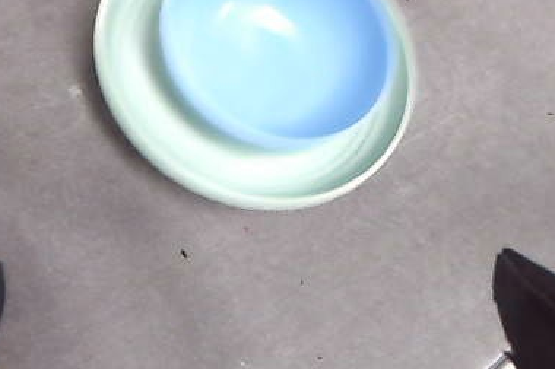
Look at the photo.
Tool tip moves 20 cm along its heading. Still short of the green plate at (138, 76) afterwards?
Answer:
Yes
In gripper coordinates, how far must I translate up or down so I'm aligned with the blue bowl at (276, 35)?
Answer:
Down by 4.2 cm
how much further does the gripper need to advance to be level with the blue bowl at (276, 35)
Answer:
35.6 cm
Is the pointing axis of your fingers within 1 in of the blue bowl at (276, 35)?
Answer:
No
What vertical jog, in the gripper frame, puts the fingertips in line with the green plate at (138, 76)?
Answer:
Down by 5.5 cm
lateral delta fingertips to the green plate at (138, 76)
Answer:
Left by 7.4 cm
